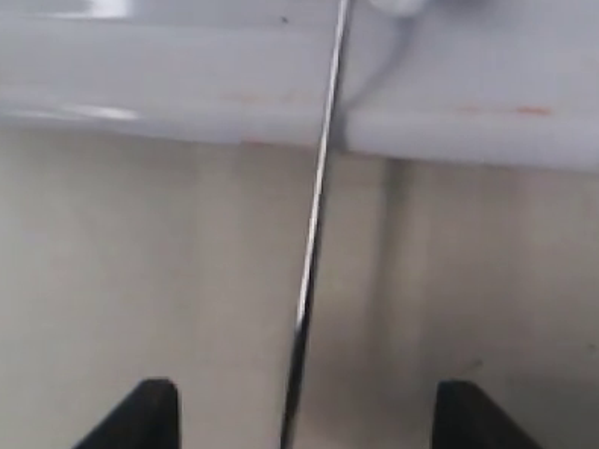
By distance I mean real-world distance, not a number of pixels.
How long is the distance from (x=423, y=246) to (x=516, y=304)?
0.020 m

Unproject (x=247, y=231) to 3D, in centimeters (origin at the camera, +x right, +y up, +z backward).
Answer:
(-1.0, -0.1, -14.8)

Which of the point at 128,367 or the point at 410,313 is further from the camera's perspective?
the point at 128,367

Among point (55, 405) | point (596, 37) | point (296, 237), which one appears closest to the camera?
point (596, 37)

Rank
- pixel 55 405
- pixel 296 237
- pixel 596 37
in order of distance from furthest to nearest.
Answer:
pixel 55 405 > pixel 296 237 > pixel 596 37

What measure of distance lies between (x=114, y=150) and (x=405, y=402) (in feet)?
0.254

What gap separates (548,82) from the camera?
0.413ft

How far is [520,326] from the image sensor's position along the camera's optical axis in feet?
0.443

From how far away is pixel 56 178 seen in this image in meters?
0.159

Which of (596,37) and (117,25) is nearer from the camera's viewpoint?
(596,37)

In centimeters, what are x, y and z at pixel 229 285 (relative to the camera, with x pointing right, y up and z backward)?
(-1.4, -1.2, -15.1)

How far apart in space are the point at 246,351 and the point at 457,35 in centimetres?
7.3

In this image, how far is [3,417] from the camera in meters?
0.173

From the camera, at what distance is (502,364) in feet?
0.450

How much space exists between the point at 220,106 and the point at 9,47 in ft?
0.160

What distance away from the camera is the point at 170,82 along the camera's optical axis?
0.145 meters

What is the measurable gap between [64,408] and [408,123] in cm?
10.0

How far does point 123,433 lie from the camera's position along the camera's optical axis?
96 millimetres

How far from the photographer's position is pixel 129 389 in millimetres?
162

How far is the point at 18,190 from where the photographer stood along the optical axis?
162mm

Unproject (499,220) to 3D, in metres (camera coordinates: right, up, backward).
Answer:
(0.036, 0.001, -0.133)

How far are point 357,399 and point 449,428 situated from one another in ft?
0.142

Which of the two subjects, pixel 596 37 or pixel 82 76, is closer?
pixel 596 37
